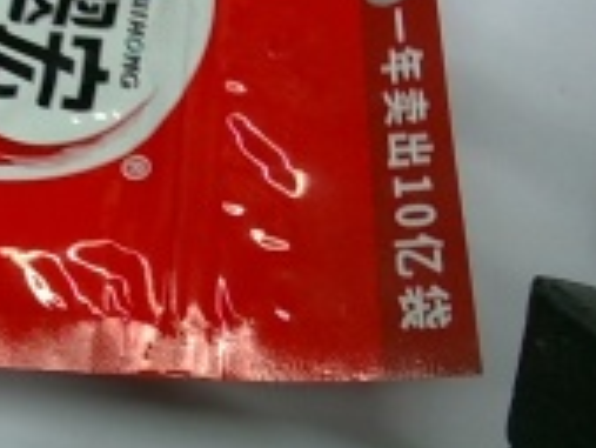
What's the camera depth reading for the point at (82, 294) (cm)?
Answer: 12.2 cm.
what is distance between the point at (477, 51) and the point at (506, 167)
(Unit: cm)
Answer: 3.0 cm.
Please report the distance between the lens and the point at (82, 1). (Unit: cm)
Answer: 15.8 cm.
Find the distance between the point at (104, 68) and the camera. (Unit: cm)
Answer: 14.7 cm.
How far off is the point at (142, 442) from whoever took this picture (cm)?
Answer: 12.1 cm.
